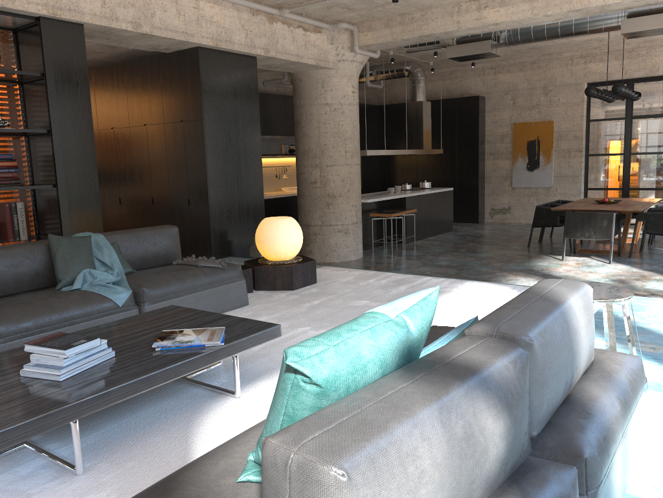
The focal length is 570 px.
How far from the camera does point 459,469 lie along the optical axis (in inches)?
47.1

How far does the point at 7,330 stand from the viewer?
326 cm

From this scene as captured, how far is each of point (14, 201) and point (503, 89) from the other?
36.7 feet

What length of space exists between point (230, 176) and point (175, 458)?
5.35m

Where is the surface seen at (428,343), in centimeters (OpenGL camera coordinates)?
(42, -41, -248)

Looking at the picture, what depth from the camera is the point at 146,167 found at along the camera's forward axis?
25.2 feet

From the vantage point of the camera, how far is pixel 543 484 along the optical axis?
4.73 feet

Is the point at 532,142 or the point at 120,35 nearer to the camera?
the point at 120,35

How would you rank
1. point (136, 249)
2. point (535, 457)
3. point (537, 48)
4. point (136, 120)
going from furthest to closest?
point (537, 48), point (136, 120), point (136, 249), point (535, 457)

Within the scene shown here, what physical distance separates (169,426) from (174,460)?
312 millimetres

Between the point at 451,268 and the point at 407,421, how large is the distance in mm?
7556

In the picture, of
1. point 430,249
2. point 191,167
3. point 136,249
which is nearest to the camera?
point 136,249

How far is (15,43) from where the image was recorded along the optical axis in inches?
222

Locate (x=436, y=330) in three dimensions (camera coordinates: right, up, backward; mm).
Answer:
(492, -380, -2685)

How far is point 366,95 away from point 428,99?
6.12 feet

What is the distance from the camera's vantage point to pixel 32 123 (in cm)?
571

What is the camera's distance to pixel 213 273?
14.8ft

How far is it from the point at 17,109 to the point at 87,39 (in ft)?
3.75

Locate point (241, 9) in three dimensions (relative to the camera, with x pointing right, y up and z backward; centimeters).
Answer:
(-112, 297, -712)

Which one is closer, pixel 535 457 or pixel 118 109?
pixel 535 457

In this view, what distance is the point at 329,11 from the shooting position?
794 centimetres

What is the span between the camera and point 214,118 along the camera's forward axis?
7054 mm

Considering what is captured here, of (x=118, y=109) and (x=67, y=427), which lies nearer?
(x=67, y=427)
